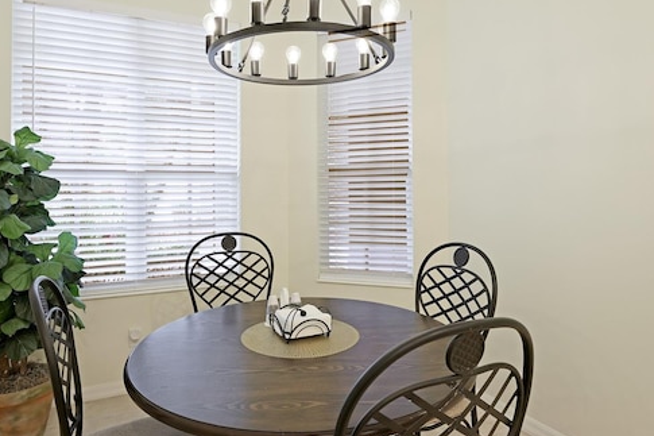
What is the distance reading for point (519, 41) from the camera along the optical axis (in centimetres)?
265

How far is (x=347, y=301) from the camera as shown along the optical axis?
2.38 metres

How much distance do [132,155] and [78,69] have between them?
63cm

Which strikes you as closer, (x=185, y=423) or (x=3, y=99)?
(x=185, y=423)

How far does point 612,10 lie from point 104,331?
337 cm

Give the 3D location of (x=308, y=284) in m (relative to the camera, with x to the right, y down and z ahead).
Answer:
(-0.15, 0.50, 3.53)

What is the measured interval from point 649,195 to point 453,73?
1401 mm

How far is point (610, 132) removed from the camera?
2.24 meters

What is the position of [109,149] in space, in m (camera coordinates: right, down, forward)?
(-1.43, -0.45, 2.95)

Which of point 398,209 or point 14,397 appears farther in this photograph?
point 398,209

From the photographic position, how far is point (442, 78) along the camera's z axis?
3.13m

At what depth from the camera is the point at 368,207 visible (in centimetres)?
337

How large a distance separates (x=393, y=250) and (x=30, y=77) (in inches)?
103

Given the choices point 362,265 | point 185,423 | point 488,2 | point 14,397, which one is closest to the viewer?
point 185,423

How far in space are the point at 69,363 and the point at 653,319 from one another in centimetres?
237

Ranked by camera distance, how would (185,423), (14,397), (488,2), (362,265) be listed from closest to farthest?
(185,423)
(14,397)
(488,2)
(362,265)

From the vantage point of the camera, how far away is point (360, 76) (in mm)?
2113

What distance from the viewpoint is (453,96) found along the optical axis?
3073mm

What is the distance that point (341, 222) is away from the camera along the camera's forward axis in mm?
3453

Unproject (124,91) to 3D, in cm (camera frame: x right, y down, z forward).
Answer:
(-135, -85, 298)

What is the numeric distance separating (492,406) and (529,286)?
67.5 inches

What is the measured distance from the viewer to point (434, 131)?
3.16 metres

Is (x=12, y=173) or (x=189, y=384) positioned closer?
(x=189, y=384)
